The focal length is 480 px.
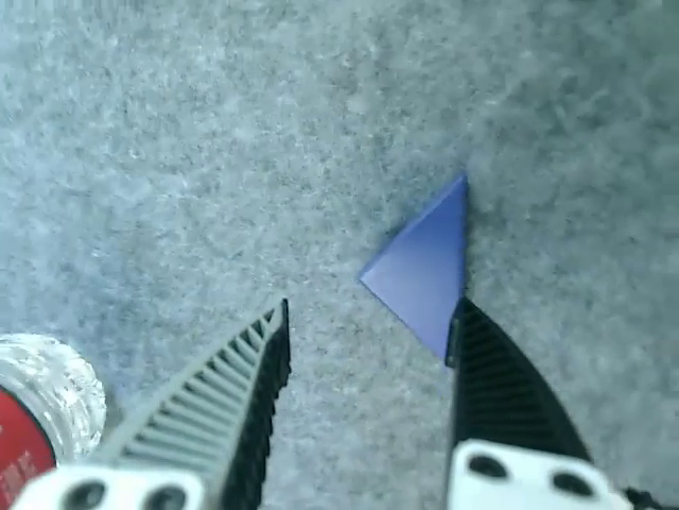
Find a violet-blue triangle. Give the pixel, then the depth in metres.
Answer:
(425, 265), 0.143 metres

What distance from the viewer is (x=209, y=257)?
0.532ft

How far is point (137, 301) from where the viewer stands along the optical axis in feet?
0.563

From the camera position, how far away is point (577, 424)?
158 millimetres

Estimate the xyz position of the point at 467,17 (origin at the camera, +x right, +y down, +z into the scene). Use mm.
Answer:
(37, -61, 128)

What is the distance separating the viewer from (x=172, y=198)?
0.158 m

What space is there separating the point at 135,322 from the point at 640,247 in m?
0.165

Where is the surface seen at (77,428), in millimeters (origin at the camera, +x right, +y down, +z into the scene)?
(-85, 61, 165)

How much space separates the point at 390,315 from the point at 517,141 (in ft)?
0.211

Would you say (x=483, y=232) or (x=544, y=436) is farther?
(x=483, y=232)

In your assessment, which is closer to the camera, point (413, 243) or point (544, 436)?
point (544, 436)

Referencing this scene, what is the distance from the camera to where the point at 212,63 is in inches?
5.66

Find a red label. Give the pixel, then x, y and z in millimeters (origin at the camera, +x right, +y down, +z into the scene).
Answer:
(18, 441), at (-93, 58, 145)

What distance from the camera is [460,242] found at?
0.461 ft

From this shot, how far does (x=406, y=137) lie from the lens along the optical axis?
140 mm

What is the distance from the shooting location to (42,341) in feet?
0.584

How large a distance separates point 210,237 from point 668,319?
0.474ft

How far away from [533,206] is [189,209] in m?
0.106

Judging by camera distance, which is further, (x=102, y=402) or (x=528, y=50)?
(x=102, y=402)
